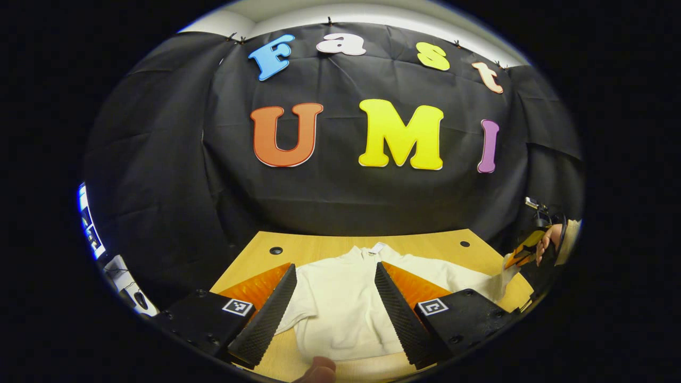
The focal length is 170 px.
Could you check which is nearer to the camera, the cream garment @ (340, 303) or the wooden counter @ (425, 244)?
the cream garment
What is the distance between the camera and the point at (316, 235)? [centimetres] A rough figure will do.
73 centimetres
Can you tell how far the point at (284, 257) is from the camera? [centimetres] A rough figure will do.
56 centimetres
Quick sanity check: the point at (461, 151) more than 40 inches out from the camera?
no
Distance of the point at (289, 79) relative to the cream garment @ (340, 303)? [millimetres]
927 millimetres
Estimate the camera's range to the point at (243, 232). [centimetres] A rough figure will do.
76 centimetres
